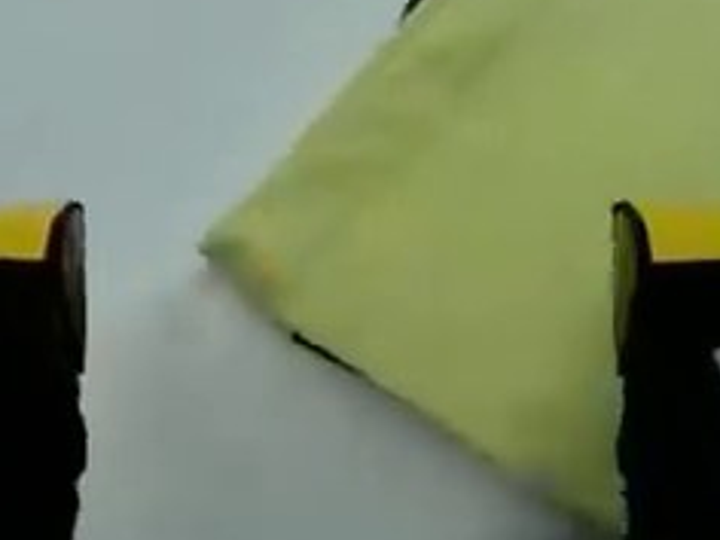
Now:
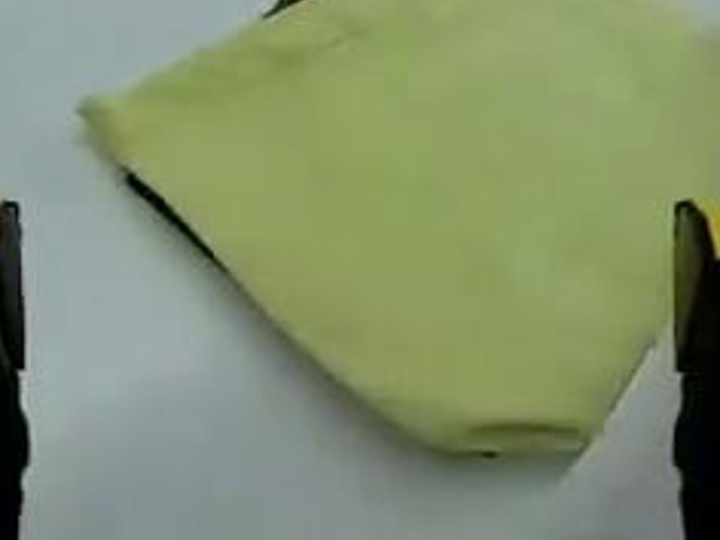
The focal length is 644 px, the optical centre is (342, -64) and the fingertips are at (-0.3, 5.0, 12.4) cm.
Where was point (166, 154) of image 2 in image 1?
[341, 284]
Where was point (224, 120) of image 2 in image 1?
[405, 191]
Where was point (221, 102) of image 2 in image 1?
[397, 166]
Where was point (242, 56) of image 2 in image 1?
[406, 78]
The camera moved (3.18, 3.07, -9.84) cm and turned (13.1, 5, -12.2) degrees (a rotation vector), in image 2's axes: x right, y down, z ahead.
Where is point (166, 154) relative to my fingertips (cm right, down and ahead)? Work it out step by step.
Same point in image 1: (341, 284)
Lens distortion: large, but it mostly cancels out here
Corrected for the turn = (341, 284) rotated by (-13.1, -5, 12.2) degrees = (175, 493)
Disparity in y = 493 - 154 = 339 px
Pixels from centre = 493 - (-64) = 557 px
Depth = (focal length * move down - pixels from centre * move ahead) / disparity = (644 * 3.07 - 557 * (-9.84)) / 339 = (1977.08 - (-5480.88)) / 339 = 7457.96 / 339 = 22.0 cm
Right of the camera ≈ -6.4 cm
Down from the camera ≈ 8.0 cm
Offset = (right, down, depth) - fingertips = (-6.4, 8.0, 22.0) - (-0.3, 5.0, 12.4) = (-6.1, 3.0, 9.6) cm
Is that point where the fingertips would close? no
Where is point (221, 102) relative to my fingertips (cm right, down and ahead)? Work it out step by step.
Same point in image 1: (397, 166)
Lens distortion: small
Corrected for the turn = (397, 166) rotated by (-13.1, -5, 12.2) degrees = (271, 350)
Disparity in y = 350 - 102 = 248 px
Pixels from centre = 350 - (-64) = 414 px
Depth = (focal length * move down - pixels from centre * move ahead) / disparity = (644 * 3.07 - 414 * (-9.84)) / 248 = (1977.08 - (-4073.76)) / 248 = 6050.84 / 248 = 24.4 cm
Right of the camera ≈ -4.8 cm
Down from the camera ≈ 6.5 cm
Offset = (right, down, depth) - fingertips = (-4.8, 6.5, 24.4) - (-0.3, 5.0, 12.4) = (-4.5, 1.5, 12.0) cm
Is that point where the fingertips would close? no
